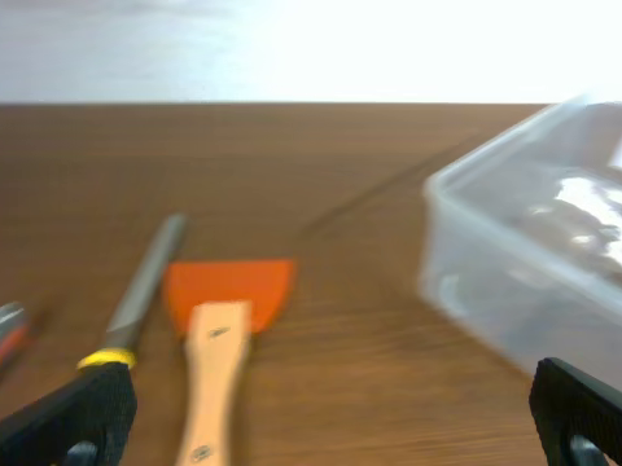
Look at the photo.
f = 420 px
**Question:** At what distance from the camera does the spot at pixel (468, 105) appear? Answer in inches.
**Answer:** 24.1 in.

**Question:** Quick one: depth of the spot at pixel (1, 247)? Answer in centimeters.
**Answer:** 35.9 cm.

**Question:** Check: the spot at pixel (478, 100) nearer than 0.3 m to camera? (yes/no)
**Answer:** No.

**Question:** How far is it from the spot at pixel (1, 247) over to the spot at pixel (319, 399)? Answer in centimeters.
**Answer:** 29.3 cm.

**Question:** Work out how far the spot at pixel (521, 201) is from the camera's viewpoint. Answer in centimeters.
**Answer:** 40.1 cm.

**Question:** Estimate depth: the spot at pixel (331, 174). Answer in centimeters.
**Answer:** 45.6 cm.

